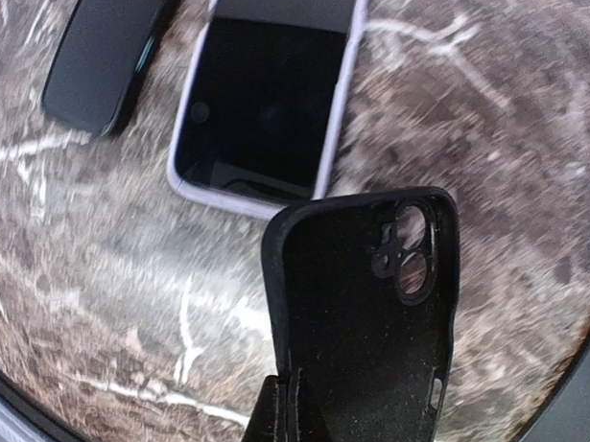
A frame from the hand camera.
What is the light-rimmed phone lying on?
It is lying on a brown and grey marbled surface with white veins.
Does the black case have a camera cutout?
Yes, it does.
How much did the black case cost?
I can't tell its price from the photo.
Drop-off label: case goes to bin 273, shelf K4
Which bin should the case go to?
Bin 273
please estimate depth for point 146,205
16.6cm
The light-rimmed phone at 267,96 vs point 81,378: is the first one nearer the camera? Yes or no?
Yes
